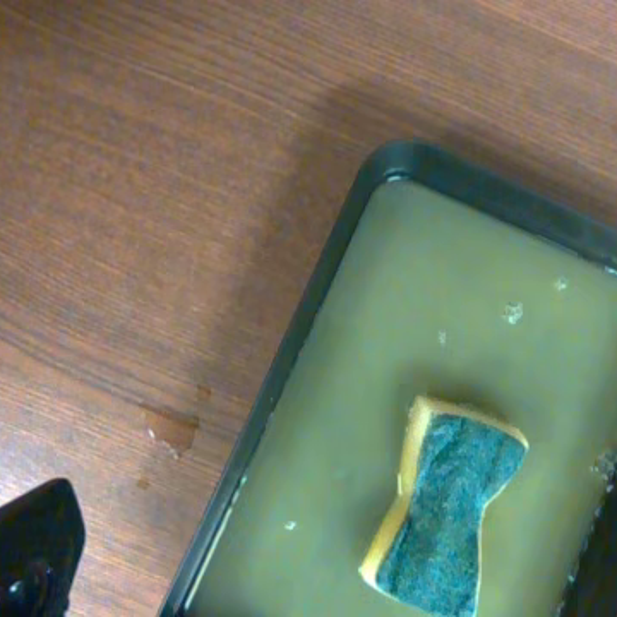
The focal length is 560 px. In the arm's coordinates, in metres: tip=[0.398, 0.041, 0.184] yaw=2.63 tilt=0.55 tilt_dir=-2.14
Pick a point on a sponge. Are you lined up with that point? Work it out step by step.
Sponge: pixel (463, 456)
Spot straight below the gripper: (343, 409)
Offset right in the picture: about 0.055 m
Offset up in the picture: about -0.018 m
Picture right, in the arm's axes = (cos(yaw), sin(yaw)) = (cos(2.63), sin(2.63)) = (-0.872, 0.490)
Picture up, in the arm's axes = (-sin(yaw), cos(yaw)) = (-0.490, -0.872)
Move = offset right * picture right + offset up * picture up = 0.055 * (-0.872, 0.490) + (-0.018) * (-0.490, -0.872) = (-0.039, 0.043) m
New position = tip + move = (0.398, 0.041) + (-0.039, 0.043) = (0.359, 0.084) m
Length of the move = sqrt((-0.039)^2 + 0.043^2) = 0.058 m
Lined up (within 0.02 m)? 0.058 >= 0.02, so no
